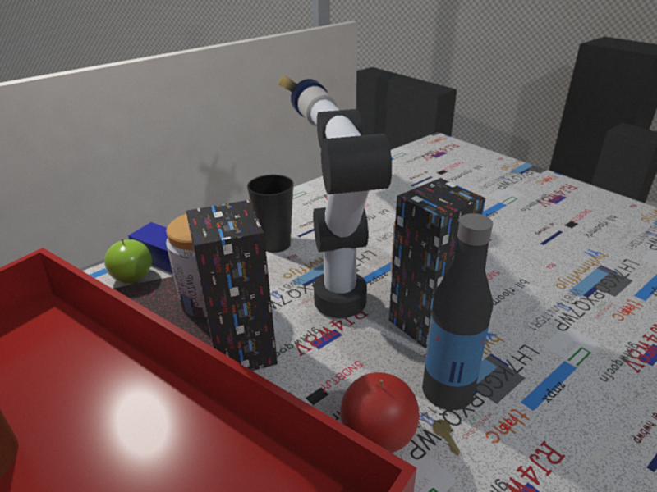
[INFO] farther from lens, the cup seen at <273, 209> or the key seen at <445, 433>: The cup
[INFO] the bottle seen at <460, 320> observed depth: 20 in
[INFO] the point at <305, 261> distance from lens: 32 in
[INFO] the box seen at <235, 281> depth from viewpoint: 21 in
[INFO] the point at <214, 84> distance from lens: 46 in
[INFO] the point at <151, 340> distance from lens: 25 in
